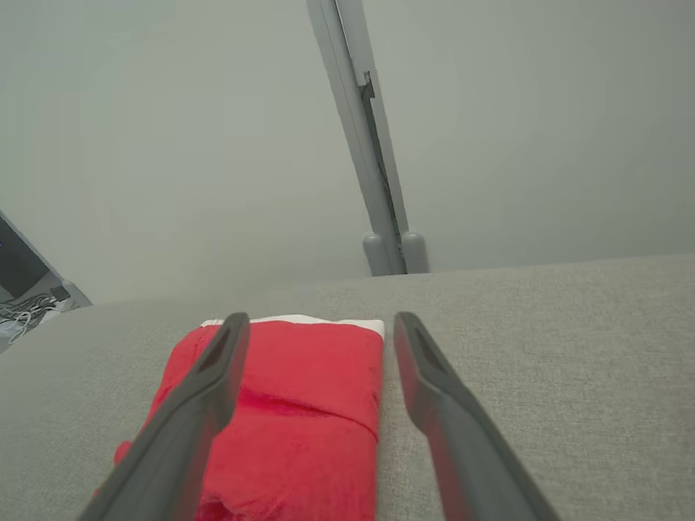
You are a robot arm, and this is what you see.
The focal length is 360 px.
How far into the scene is the garment @ <301, 404>, counting from the camera? Measure in m. Number only.

0.196

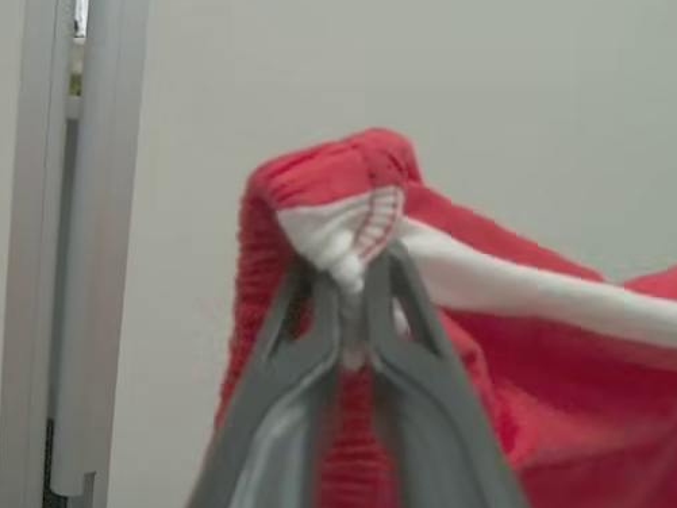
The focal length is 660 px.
How far into the scene is the spot at pixel <43, 150>, counting from the camera? Measure in m. Number only.

0.435

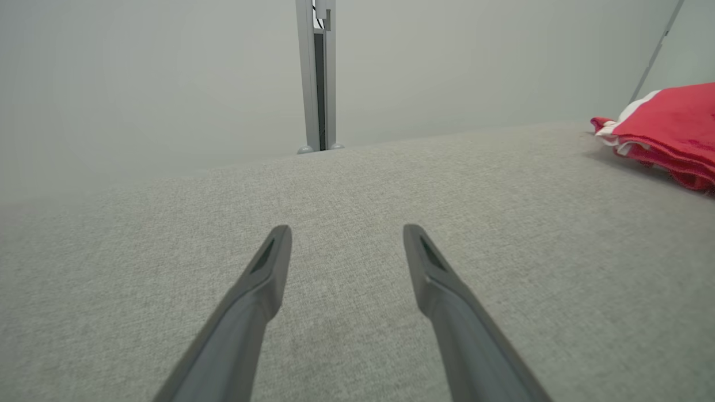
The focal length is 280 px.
How far into the scene is the pale wall @ <130, 79>, counting from the camera? Measure in m. Number only.

0.483

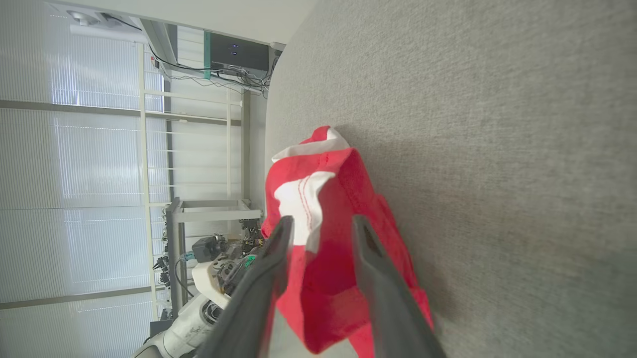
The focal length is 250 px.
How far into the scene is the spot at pixel <486, 74>, counting from the camera? Measure in m. Number only.

0.114

